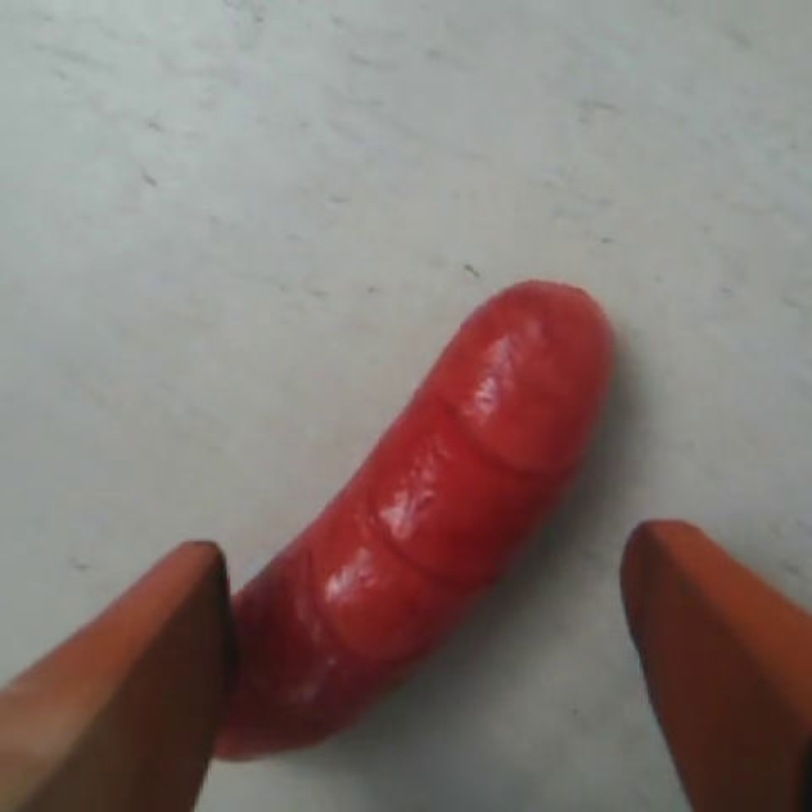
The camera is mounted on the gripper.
How long is the red ribbed sausage at (x=433, y=506) in actual size? Give it in centimetres. Answer in JSON.
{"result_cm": 8.9}

Tell me if the red ribbed sausage at (x=433, y=506) would slide into a 1.6 cm opening without touching the sides. Answer in JSON.
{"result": false}

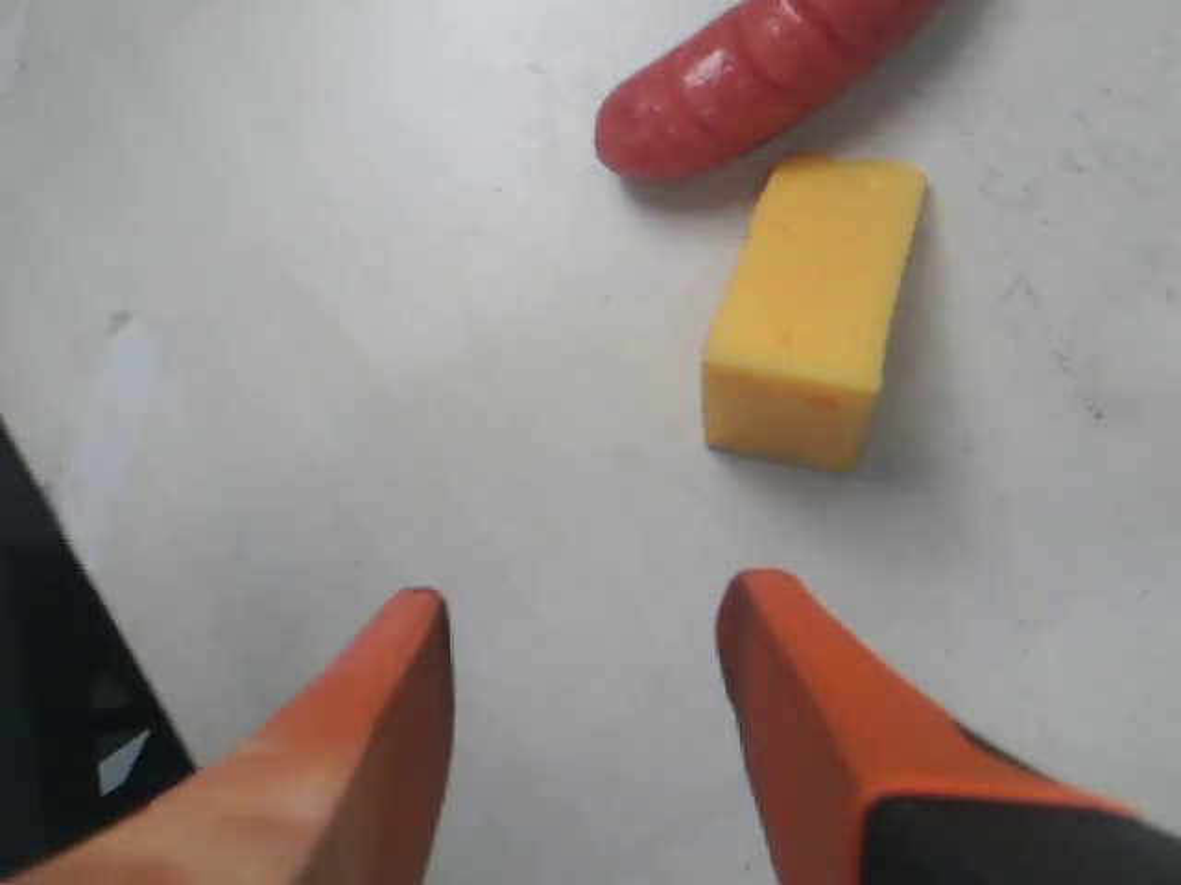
How long is the cheese at (x=812, y=305) in actual size? Give it in centimetres. Answer in JSON.
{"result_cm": 6.7}

Tell me if the cheese at (x=812, y=305) would slide into a 1.6 cm opening without touching the sides. Answer in JSON.
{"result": false}

